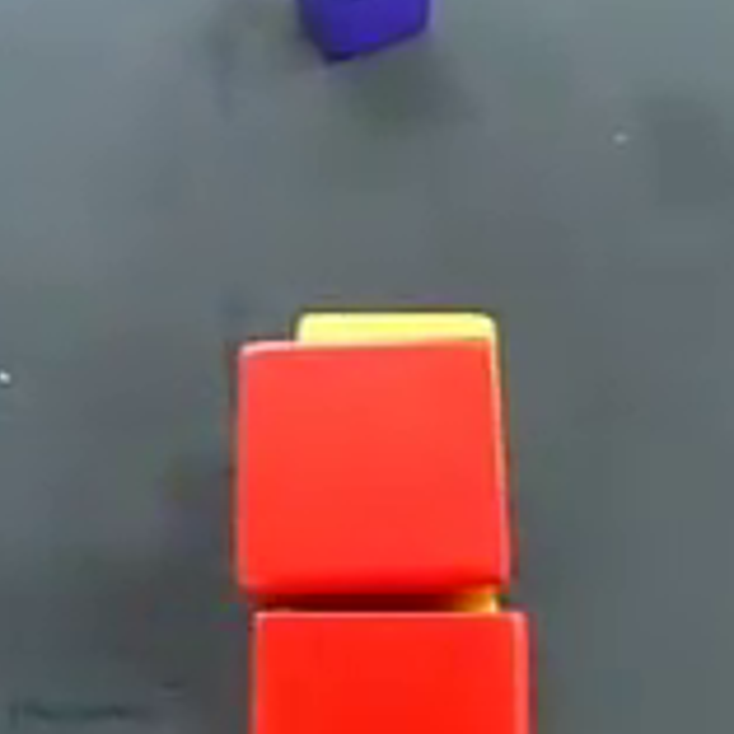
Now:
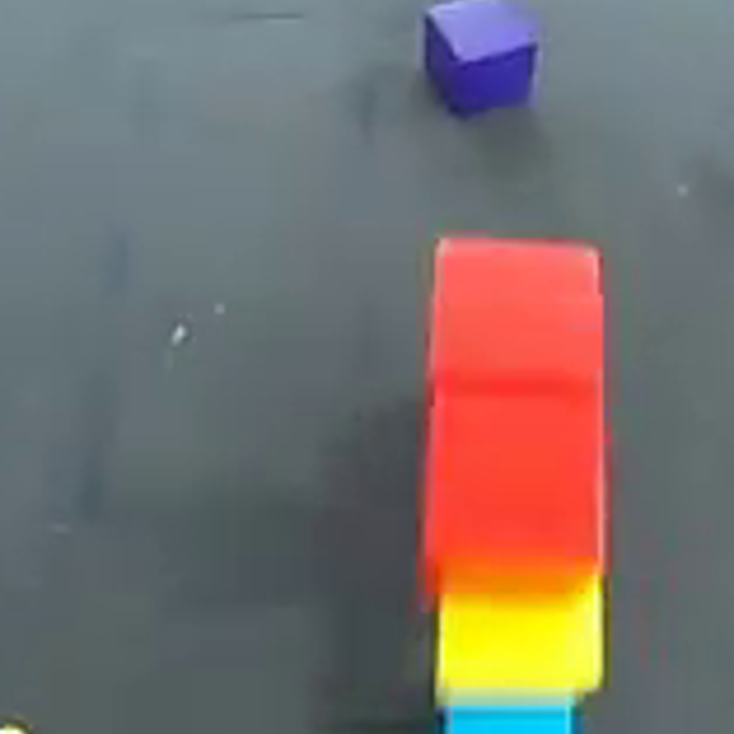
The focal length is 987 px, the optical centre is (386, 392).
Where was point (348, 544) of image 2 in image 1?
[218, 616]
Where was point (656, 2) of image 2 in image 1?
out of view
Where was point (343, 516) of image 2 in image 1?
[210, 581]
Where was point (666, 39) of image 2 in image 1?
out of view
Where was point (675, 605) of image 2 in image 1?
[621, 665]
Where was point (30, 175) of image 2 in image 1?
out of view
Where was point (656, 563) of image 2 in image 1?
[597, 614]
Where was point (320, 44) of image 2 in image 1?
out of view
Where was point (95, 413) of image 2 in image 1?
out of view
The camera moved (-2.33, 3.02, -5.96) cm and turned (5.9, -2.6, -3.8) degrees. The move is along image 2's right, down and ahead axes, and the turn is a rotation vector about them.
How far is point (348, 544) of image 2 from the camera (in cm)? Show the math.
Match in image 1: (218, 616)
Lens distortion: small
With the camera's turn undone = (218, 616) rotated by (-5.9, 2.6, 3.8) degrees = (241, 713)
Shift in y = 713 - 544 = 169 px
Pixels from centre = 713 - 392 = 321 px
Depth = (focal length × move down - pixels from centre × move ahead) / shift = (987 × 3.02 - 321 × (-5.96)) / 169 = (2980.74 - (-1913.16)) / 169 = 4893.9 / 169 = 29.0 cm
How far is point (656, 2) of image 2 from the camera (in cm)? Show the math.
Match in image 1: out of view, so can't triangulate
Depth ≈ 38.6 cm
